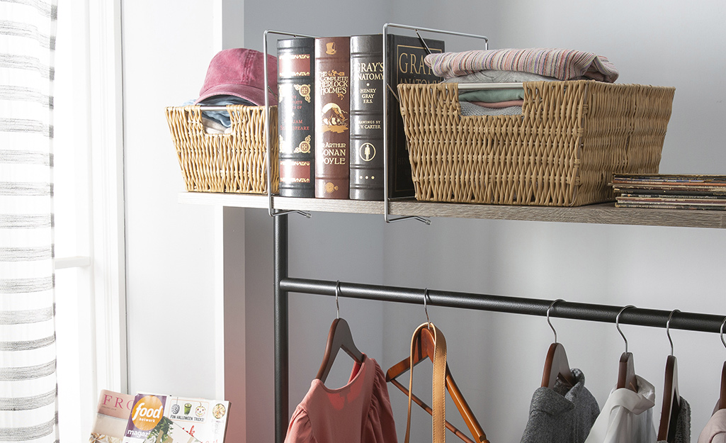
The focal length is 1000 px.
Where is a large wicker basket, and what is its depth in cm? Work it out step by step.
Position in the image: (533, 142)
Edge pixels: (409, 152), (664, 133)
Apparent size = sqrt((664 - 409)^2 + (152 - 133)^2) = 256 px
Real size: about 34.8 cm
Distance from the camera = focal length * real size / apparent size = 1000 * 34.8 / 256 = 135.9 cm
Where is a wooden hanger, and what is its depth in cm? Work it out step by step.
Position in the image: (338, 343)
Edge pixels: (324, 382), (339, 282)
Apparent size = sqrt((339 - 324)^2 + (382 - 282)^2) = 101 px
Real size: about 16.2 cm
Distance from the camera = focal length * real size / apparent size = 1000 * 16.2 / 101 = 160.4 cm
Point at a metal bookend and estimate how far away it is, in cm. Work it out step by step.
Position in the image: (386, 108)
Edge pixels: (386, 222), (419, 26)
Apparent size = sqrt((419 - 386)^2 + (222 - 26)^2) = 199 px
Real size: about 28.7 cm
Distance from the camera = focal length * real size / apparent size = 1000 * 28.7 / 199 = 144.2 cm
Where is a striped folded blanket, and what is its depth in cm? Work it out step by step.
Position in the image: (525, 62)
Edge pixels: (426, 59), (614, 65)
Apparent size = sqrt((614 - 426)^2 + (65 - 59)^2) = 188 px
Real size: about 25.2 cm
Distance from the camera = focal length * real size / apparent size = 1000 * 25.2 / 188 = 134.0 cm
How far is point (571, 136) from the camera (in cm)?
130.9
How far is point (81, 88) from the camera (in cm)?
187.9
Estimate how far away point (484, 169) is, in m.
1.376
